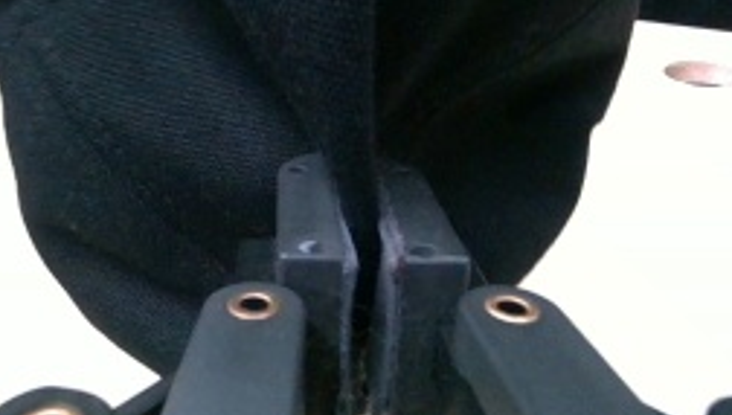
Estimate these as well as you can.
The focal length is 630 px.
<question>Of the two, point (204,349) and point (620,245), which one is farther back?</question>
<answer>point (620,245)</answer>
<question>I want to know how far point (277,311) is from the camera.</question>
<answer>2.7 in</answer>
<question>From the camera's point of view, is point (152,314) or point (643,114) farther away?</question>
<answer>point (643,114)</answer>
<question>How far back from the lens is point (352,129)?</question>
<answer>3.4 in</answer>
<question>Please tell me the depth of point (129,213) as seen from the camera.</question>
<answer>4.6 in</answer>
